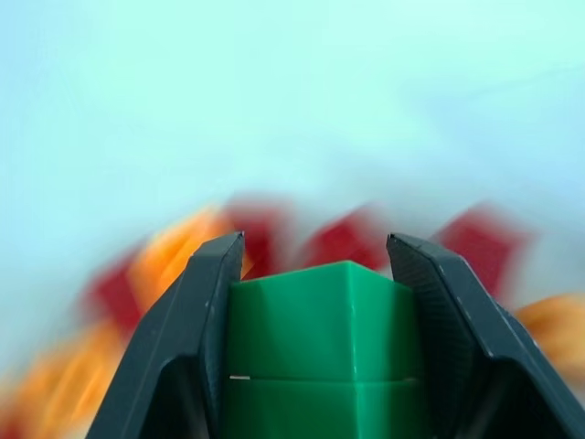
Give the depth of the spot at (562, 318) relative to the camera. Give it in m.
About 0.146 meters.
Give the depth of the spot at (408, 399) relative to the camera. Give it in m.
About 0.068 meters.
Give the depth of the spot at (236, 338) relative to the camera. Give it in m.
About 0.073 meters.
